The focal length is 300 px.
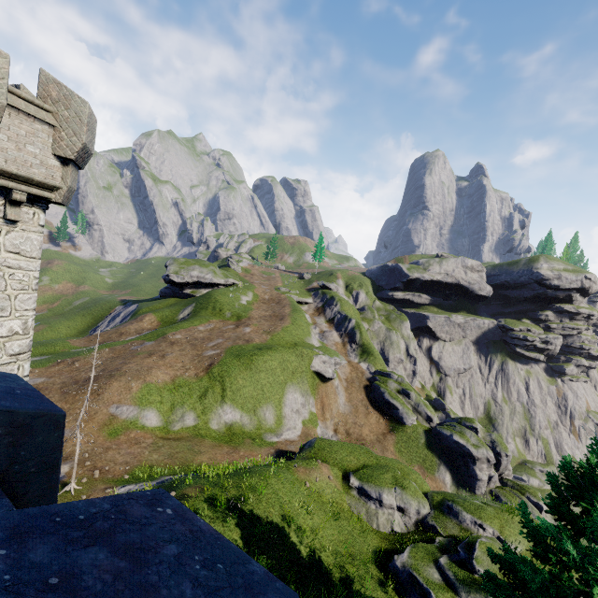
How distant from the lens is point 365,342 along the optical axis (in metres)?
46.4

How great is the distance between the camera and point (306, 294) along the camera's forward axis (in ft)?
209

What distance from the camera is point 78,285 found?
241ft

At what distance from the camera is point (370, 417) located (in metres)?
35.2

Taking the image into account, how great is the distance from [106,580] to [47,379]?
33.6 metres

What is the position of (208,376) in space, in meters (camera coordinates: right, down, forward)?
(-8.90, 7.61, 29.52)

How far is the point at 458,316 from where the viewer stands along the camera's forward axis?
215 ft

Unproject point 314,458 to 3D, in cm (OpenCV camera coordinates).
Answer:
(114, 1177, 2209)

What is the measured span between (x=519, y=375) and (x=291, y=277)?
175 feet

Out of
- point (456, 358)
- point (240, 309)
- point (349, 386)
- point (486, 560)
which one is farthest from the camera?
point (456, 358)

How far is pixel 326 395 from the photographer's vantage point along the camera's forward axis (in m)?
34.4

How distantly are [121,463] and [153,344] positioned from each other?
16328mm

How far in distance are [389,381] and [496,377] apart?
39.6 m

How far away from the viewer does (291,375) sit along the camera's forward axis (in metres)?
32.6

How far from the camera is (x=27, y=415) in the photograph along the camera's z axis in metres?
2.96

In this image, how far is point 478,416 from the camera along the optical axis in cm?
6031

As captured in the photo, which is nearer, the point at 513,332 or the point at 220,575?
the point at 220,575

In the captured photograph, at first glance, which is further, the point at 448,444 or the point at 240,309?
the point at 240,309

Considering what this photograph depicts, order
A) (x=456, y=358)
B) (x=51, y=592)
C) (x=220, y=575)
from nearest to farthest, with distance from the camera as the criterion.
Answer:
(x=51, y=592)
(x=220, y=575)
(x=456, y=358)

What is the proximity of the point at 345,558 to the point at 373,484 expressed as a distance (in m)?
5.54

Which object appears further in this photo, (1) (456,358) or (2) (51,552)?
(1) (456,358)

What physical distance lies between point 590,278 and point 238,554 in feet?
286

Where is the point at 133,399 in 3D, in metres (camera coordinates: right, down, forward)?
(-13.85, 8.39, 24.97)
